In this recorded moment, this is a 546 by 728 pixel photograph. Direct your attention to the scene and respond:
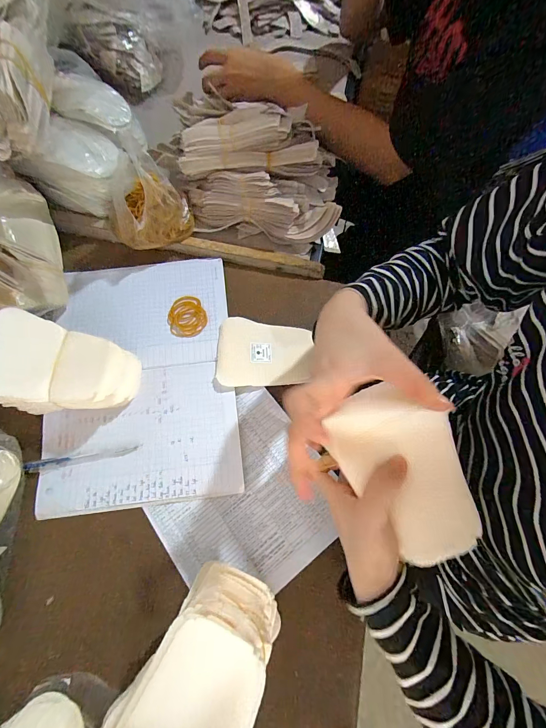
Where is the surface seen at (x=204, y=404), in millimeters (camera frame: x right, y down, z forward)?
(-91, 54, 397)

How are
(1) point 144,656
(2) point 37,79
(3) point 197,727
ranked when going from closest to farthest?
1. (3) point 197,727
2. (1) point 144,656
3. (2) point 37,79

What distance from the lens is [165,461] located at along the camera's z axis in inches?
14.68

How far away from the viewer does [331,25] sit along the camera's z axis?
73.7 centimetres

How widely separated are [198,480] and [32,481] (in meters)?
0.206

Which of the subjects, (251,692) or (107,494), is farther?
(107,494)

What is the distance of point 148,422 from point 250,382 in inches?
5.57

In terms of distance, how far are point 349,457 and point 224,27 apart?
95.5 cm

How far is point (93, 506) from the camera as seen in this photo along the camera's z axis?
352 millimetres

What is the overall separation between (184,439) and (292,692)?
0.916ft

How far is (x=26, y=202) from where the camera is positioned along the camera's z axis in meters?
0.414

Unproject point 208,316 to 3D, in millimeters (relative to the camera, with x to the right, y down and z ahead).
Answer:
(-94, -67, 439)

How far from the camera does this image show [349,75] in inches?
26.08

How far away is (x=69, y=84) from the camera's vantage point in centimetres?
43.3

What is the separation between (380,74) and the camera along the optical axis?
2.234ft

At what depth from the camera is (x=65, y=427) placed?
37.7 cm

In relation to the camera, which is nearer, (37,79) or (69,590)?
(69,590)

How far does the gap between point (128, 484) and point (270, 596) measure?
0.204 metres

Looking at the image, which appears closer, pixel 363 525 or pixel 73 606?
pixel 363 525

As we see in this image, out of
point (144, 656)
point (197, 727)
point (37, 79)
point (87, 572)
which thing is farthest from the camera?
point (37, 79)

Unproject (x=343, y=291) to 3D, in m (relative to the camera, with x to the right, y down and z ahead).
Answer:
(0.066, -0.069, 0.300)

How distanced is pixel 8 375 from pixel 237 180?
38.6cm

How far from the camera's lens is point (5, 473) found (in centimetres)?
32.8
